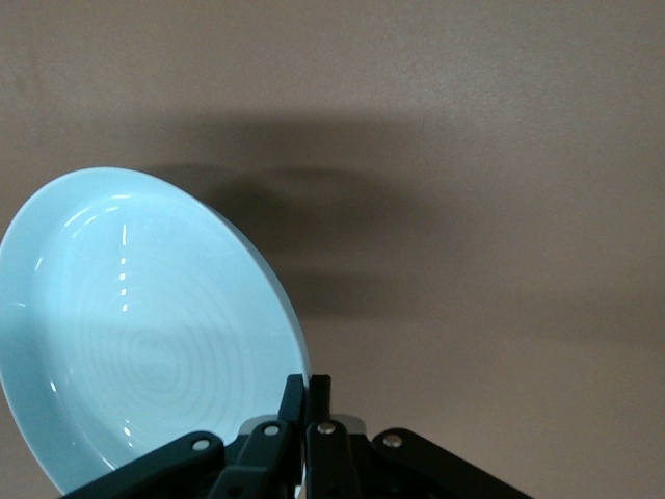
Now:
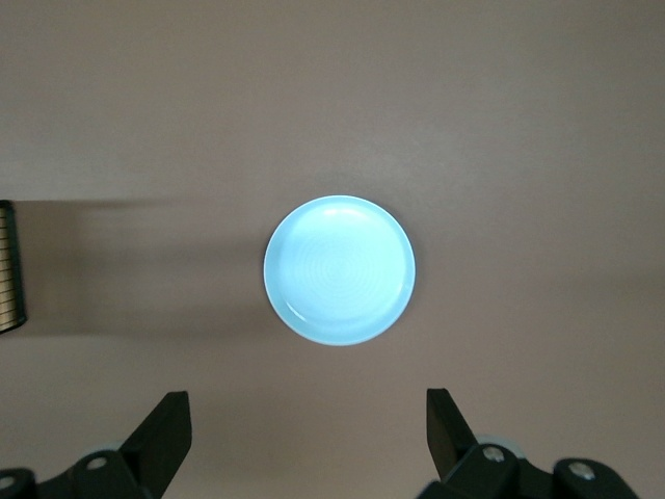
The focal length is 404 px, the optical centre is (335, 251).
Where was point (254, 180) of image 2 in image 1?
[42, 77]
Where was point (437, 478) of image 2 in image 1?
on the gripper
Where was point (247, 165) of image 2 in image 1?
[26, 42]
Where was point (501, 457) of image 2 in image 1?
on the gripper
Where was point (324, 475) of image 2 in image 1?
out of view
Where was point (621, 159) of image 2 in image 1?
out of view
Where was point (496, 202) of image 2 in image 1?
[543, 178]
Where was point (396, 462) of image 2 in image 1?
out of view
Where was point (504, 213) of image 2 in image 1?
[557, 205]
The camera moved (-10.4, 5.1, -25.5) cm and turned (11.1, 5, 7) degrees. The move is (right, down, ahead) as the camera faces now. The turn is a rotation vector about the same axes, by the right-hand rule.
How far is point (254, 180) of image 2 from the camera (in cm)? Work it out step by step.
Match in image 1: (42, 77)
Lens distortion: small
With the camera's turn undone = (42, 77) rotated by (-11.1, -5, -7) degrees = (-12, 193)
Shift in x = -12 - 254 = -266 px
Pixels from centre = -12 - 335 = -347 px
Depth = (focal length · move right - pixels from centre · move ahead) / shift = (404 · (-10.4) - (-347) · (-25.5)) / (-266) = (-4201.6 - 8848.5) / (-266) = -13050.1 / (-266) = 49.1 cm
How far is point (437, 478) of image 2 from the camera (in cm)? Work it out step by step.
Match in image 1: it moves with the camera, so can't triangulate
Depth by eye ≈ 52.8 cm
